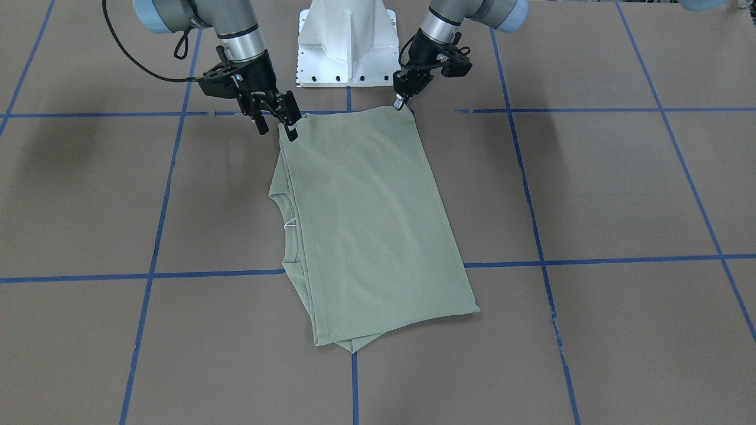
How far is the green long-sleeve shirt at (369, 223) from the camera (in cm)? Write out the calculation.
Edges: (296, 247), (442, 199)
True span ≈ 33.1 cm
Span in the image = √((442 − 296)² + (247 − 199)²) = 154 px
Focal length ≈ 410 px
Depth = focal length × true span ÷ span in the image = 410 × 33.1 ÷ 154 = 88.1 cm
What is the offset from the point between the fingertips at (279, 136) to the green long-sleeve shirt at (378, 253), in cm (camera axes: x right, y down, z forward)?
20.9, 24.6, -1.9
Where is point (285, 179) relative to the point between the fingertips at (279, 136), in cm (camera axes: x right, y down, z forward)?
0.4, 8.8, 3.8
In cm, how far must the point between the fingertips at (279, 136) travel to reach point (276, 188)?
11.3
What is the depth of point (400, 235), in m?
0.870
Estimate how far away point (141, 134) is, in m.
0.947
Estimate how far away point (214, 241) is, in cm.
84.5
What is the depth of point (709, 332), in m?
0.813
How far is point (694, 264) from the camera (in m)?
0.876
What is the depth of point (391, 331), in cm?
77.9
